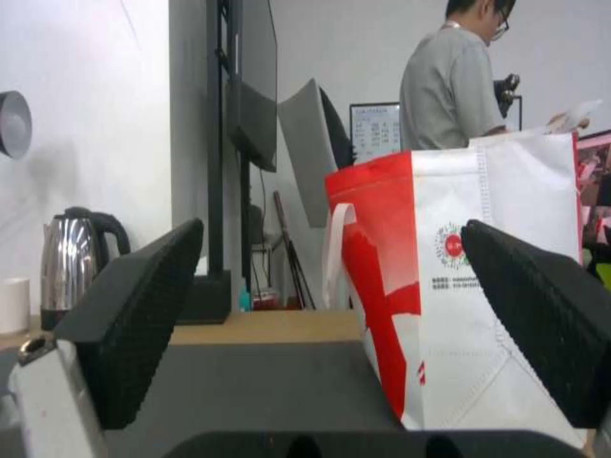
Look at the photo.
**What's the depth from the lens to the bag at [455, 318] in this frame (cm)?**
Roughly 37 cm

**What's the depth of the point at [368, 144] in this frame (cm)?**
Roughly 274 cm

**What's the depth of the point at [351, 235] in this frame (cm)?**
Roughly 44 cm

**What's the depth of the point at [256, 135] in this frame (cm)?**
Roughly 105 cm

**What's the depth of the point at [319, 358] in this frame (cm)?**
Roughly 62 cm

